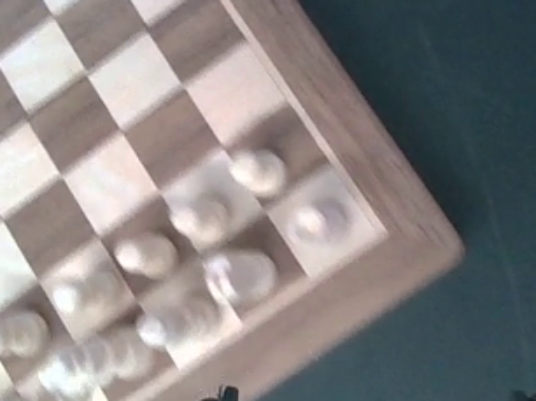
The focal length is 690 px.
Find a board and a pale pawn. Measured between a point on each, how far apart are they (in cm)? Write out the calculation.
Board: at (77, 79), depth ≈ 27.5 cm
Pale pawn: at (258, 170), depth ≈ 25.8 cm
Difference across the image ≈ 8.4 cm
Depth difference = 27.5 - 25.8 = 1.7 cm
Straight-line distance = √(difference across the image² + depth difference²) = √(8.4² + 1.7²) = 8.6 cm
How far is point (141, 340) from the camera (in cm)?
25.5
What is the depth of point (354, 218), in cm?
25.3
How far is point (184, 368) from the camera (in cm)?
25.8
